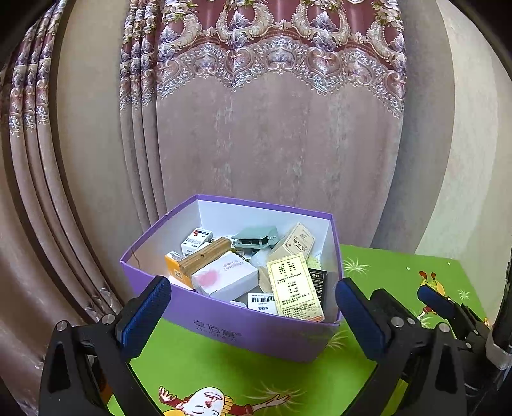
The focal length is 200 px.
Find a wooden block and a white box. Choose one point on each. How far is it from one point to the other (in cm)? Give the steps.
Wooden block: at (192, 263), depth ≈ 30.0 cm
White box: at (228, 277), depth ≈ 28.8 cm
Offset in the image plane ≈ 6.2 cm
Depth offset = 30.0 − 28.8 = 1.2 cm
Total distance = √(offset in the image plane² + depth offset²) = √(6.2² + 1.2²) = 6.3 cm
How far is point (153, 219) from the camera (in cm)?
79.4
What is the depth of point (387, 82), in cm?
38.2
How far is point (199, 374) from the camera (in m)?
0.21
